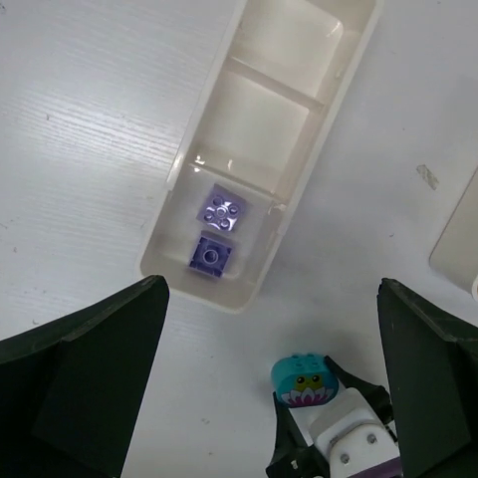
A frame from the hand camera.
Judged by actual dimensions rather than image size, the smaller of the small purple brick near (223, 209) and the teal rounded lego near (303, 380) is the small purple brick.
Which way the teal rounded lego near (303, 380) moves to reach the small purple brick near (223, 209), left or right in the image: left.
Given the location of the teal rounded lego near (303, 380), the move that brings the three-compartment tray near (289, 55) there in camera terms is 1.4 cm to the right, 29.3 cm down and 4.0 cm forward.
